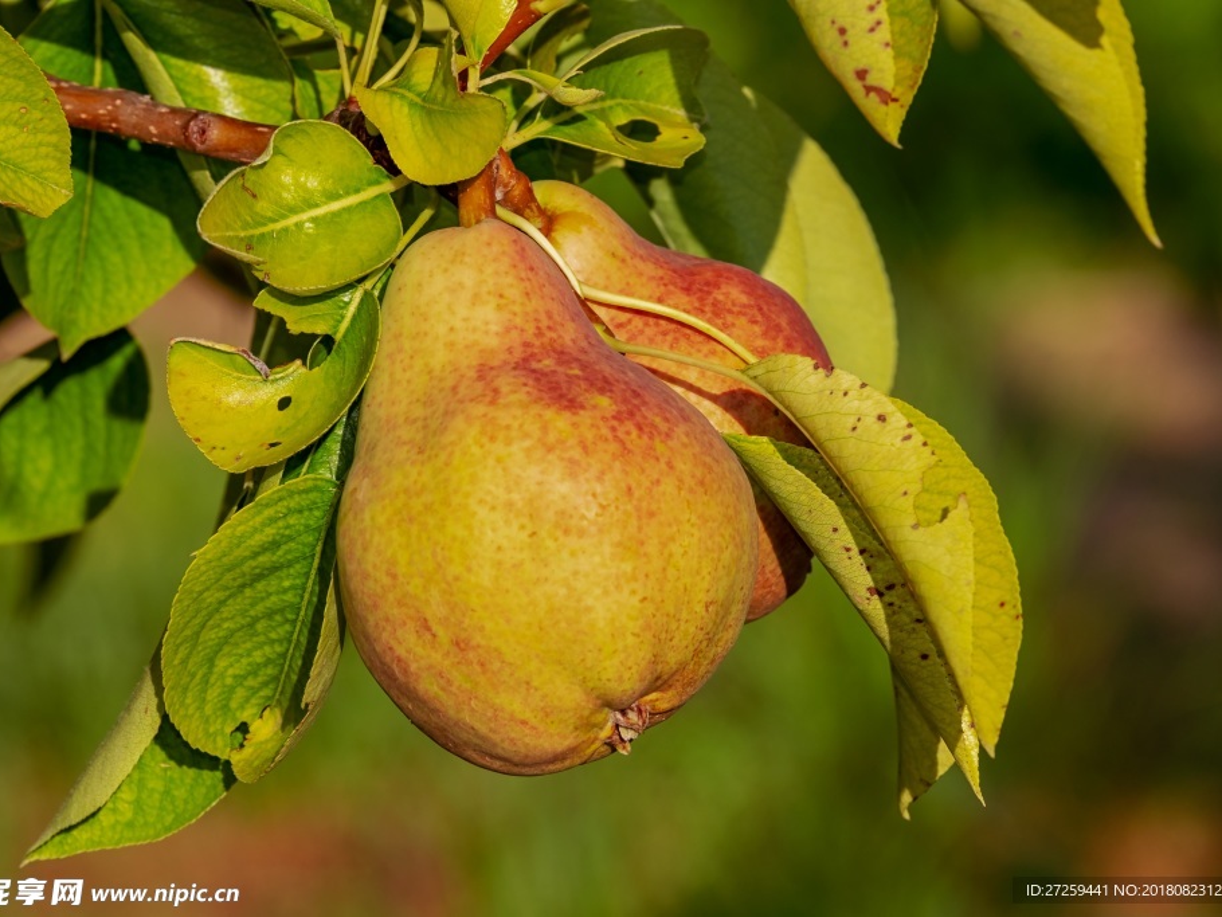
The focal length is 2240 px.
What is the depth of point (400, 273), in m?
0.430
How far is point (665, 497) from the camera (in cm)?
38.9
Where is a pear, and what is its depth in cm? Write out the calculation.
Position in the image: (532, 517)
Edges: (454, 228), (598, 756)
Apparent size = sqrt((598 - 454)^2 + (756 - 228)^2) = 547 px
Physical size ≈ 9.6 cm
Distance = focal length * physical size / apparent size = 2240 * 9.6 / 547 = 39.3 cm
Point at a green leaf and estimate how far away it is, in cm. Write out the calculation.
Position in the image: (869, 580)
Edges: (774, 357), (980, 795)
Apparent size = sqrt((980 - 774)^2 + (795 - 357)^2) = 484 px
Physical size ≈ 9.1 cm
Distance = focal length * physical size / apparent size = 2240 * 9.1 / 484 = 42.1 cm
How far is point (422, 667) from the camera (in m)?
0.391
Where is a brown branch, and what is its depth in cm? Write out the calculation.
Position in the image: (160, 121)
Edges: (47, 79), (263, 147)
Apparent size = sqrt((263 - 47)^2 + (147 - 79)^2) = 226 px
Physical size ≈ 4.6 cm
Distance = focal length * physical size / apparent size = 2240 * 4.6 / 226 = 45.6 cm
